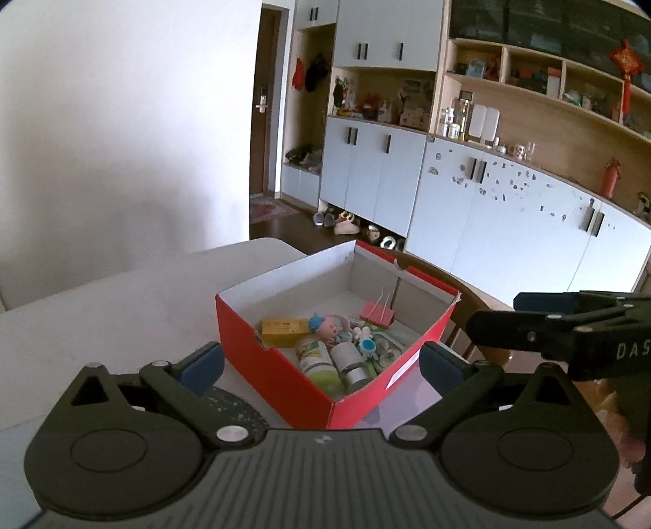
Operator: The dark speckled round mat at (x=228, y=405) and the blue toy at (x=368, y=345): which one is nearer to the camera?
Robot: The dark speckled round mat.
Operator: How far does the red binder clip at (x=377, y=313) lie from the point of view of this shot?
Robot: Around 47.6 centimetres.
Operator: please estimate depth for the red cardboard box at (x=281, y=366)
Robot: Around 29.0 centimetres.
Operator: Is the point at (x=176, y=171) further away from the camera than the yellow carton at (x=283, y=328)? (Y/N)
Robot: Y.
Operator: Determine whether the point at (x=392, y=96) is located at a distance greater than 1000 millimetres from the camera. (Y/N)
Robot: Y.
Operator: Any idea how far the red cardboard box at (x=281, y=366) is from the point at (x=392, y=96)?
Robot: Around 256.1 centimetres.
